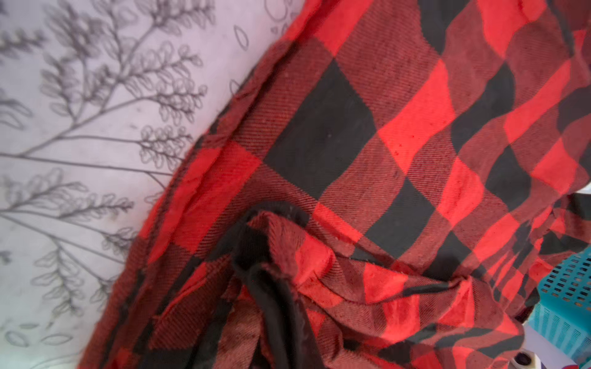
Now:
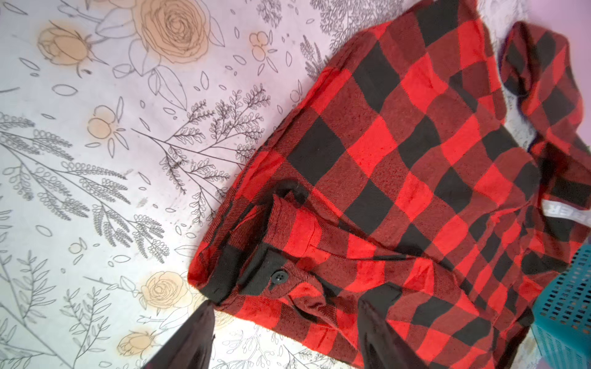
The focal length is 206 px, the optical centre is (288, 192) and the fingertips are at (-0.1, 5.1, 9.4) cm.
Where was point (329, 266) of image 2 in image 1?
[343, 318]
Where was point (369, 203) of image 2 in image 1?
[403, 215]
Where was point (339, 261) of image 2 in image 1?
[359, 311]
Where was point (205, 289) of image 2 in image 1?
out of view
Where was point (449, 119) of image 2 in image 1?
[532, 69]
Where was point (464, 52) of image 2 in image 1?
out of view
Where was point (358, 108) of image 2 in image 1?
[407, 43]
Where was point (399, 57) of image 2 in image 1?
out of view
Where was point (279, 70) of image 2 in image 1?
out of view
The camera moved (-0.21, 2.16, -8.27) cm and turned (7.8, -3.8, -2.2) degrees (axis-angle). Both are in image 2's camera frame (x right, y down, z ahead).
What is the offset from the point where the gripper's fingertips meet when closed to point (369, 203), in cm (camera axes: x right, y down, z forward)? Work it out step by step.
In image 1: (403, 215)
Lens distortion: small
Without the rotation = (403, 215) rotated by (-7.8, 3.8, 2.2) degrees = (424, 251)
Disparity in x = 424 - 369 = 55 px
Pixels from centre = 424 - 288 = 136 px
Depth = (focal length * move right - pixels from centre * move ahead) / disparity = (206 * (-0.21) - 136 * (-8.27)) / 55 = (-43.26 - (-1124.72)) / 55 = 1081.46 / 55 = 19.7 cm
Right of the camera ≈ 7.8 cm
Down from the camera ≈ 0.9 cm
From the fingertips = (right, down, depth) - fingertips = (7.8, 0.9, 19.7) - (-0.1, 5.1, 9.4) = (7.9, -4.2, 10.3) cm
Between the fingers? no
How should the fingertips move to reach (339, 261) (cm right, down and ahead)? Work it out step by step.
In image 1: (359, 311)
Lens distortion: small
Without the rotation = (359, 311) rotated by (-7.8, 3.8, 2.2) degrees = (377, 359)
Disparity in y = 359 - 261 = 98 px
Pixels from centre = 359 - 192 = 167 px
Depth = (focal length * move down - pixels from centre * move ahead) / disparity = (206 * 2.16 - 167 * (-8.27)) / 98 = (444.96 - (-1381.09)) / 98 = 1826.05 / 98 = 18.6 cm
Right of the camera ≈ 4.7 cm
Down from the camera ≈ 5.8 cm
From the fingertips = (right, down, depth) - fingertips = (4.7, 5.8, 18.6) - (-0.1, 5.1, 9.4) = (4.8, 0.7, 9.2) cm
Between the fingers? no
